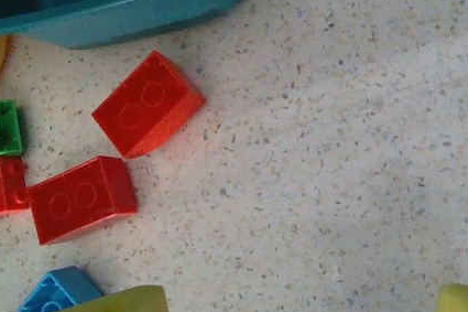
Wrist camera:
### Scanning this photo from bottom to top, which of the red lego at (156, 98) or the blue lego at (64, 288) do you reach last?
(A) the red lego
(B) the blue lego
(A) the red lego

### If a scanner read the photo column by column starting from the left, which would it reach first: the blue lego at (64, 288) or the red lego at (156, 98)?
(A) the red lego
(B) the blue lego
(B) the blue lego

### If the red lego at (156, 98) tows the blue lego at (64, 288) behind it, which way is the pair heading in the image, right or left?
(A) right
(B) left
(A) right

